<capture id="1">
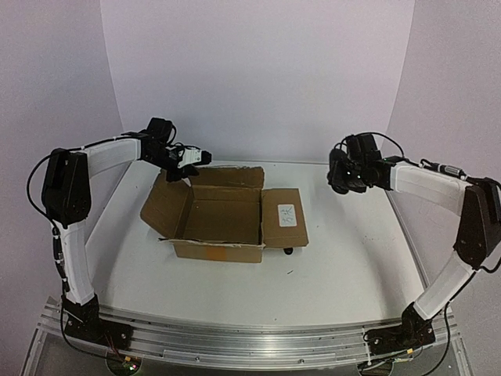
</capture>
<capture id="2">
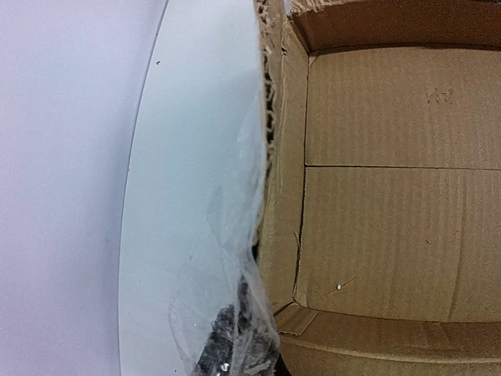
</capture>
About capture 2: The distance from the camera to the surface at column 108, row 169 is fourteen inches.
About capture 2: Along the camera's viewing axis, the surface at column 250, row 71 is eleven inches out.
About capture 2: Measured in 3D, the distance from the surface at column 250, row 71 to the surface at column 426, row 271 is ten inches.
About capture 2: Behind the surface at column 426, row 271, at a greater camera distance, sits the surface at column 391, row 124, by one inch.
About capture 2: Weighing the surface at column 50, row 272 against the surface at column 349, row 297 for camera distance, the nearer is the surface at column 349, row 297.
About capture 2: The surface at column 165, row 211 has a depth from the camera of twelve inches.
